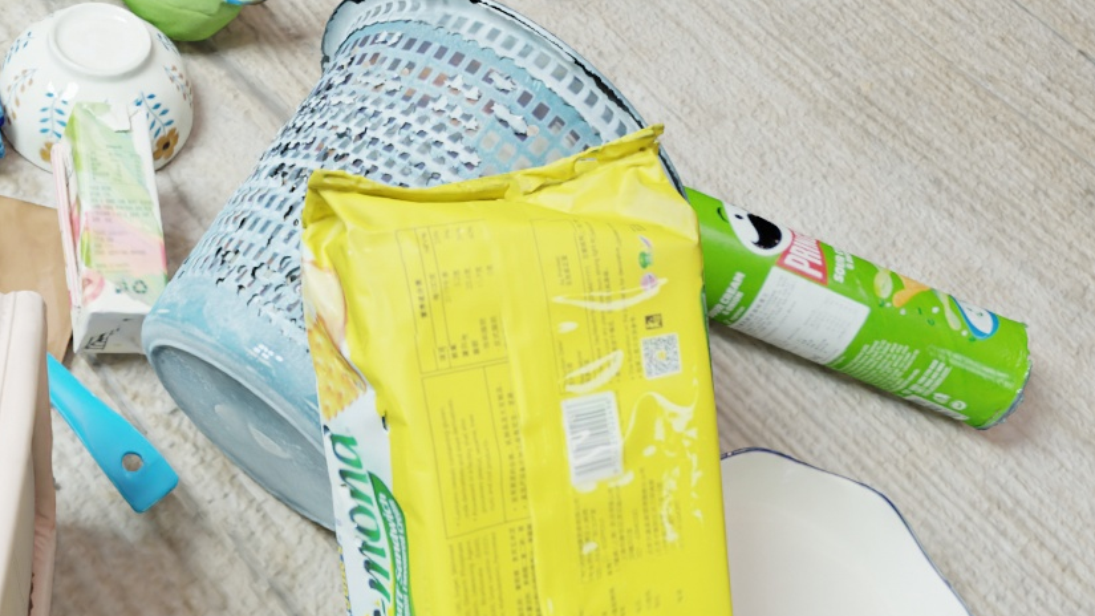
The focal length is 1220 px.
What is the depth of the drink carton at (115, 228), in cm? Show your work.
Edge pixels: (95, 102), (127, 354)
True size across the line of sight: about 13.0 cm
Size in the image = sqrt((127 - 95)^2 + (354 - 102)^2) = 254 px
Distance = focal length * true size / size in the image = 1220 * 13.0 / 254 = 62.4 cm
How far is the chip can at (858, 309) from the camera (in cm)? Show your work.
Edge pixels: (703, 254), (1025, 387)
True size across the line of sight: about 20.6 cm
Size in the image = sqrt((1025 - 703)^2 + (387 - 254)^2) = 348 px
Distance = focal length * true size / size in the image = 1220 * 20.6 / 348 = 72.2 cm
